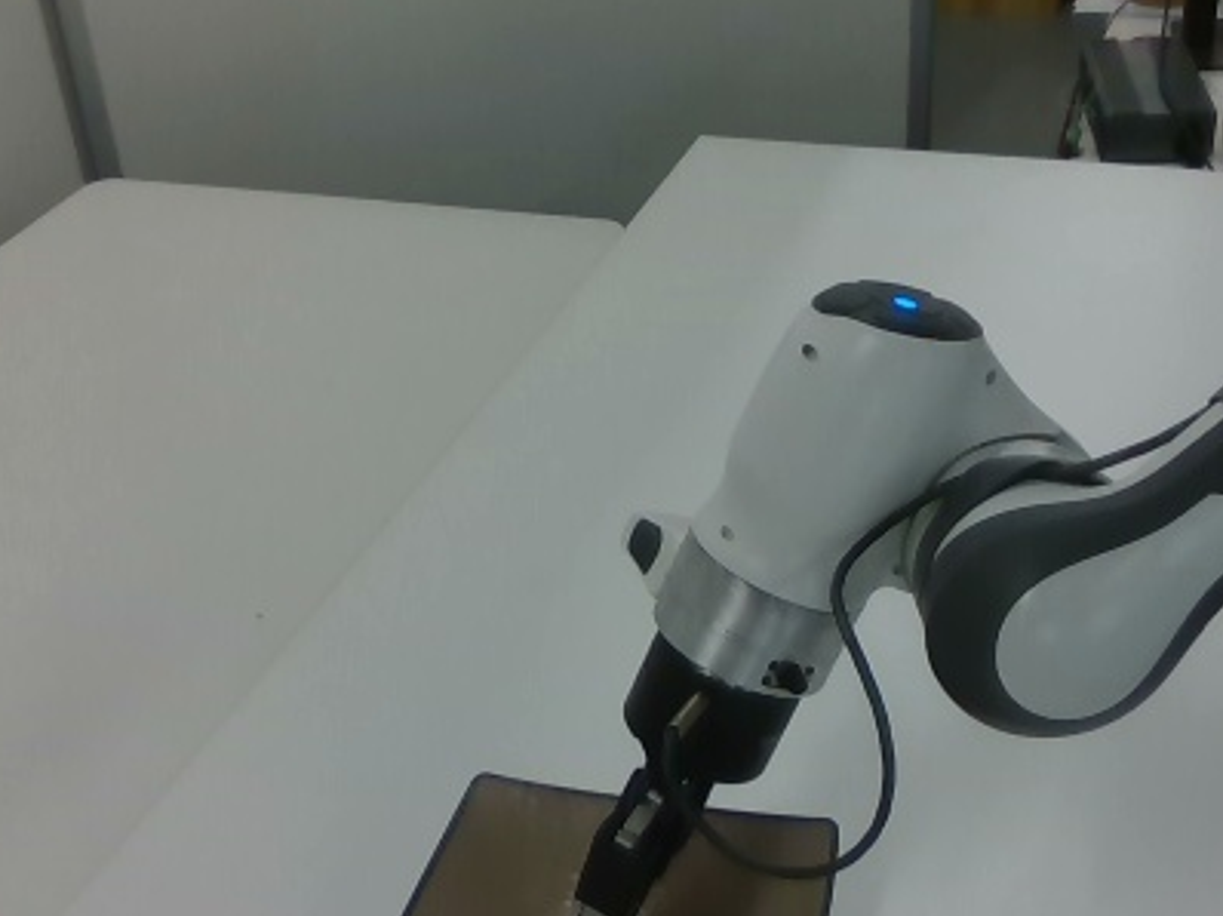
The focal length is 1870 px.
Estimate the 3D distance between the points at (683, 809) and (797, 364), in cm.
22.4
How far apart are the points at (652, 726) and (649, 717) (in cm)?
0.4
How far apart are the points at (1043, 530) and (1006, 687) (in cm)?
6.3
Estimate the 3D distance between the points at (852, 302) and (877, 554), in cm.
11.2
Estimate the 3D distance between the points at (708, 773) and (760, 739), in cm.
2.8
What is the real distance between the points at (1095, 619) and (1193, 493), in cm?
6.0
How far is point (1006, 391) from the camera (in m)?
0.79
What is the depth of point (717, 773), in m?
0.85
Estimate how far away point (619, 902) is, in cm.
86.9
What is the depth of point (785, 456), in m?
0.78
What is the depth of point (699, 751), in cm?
84.9
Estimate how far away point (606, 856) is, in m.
0.85
